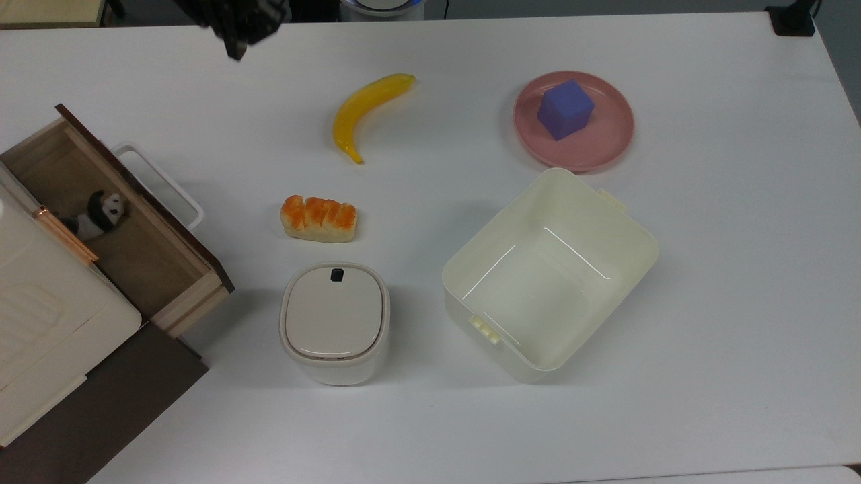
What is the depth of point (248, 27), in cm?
64.8
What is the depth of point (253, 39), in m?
0.635
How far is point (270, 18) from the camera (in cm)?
60.9
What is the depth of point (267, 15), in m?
0.606
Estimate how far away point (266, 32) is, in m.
0.615
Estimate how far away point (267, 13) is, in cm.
60.6
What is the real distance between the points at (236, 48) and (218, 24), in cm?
4.1
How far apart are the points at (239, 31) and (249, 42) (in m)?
0.019
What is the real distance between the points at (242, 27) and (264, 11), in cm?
5.7
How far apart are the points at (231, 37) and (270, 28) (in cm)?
6.4
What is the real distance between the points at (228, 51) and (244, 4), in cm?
10.3
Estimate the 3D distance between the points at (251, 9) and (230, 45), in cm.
8.5
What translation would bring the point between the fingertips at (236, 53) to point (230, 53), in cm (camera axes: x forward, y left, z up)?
-1.3, 0.3, -0.4
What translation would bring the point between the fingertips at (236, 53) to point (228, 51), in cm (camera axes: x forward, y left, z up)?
-1.9, 0.3, -0.4
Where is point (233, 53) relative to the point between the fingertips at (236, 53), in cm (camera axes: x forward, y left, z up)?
-1.8, -0.2, -0.6
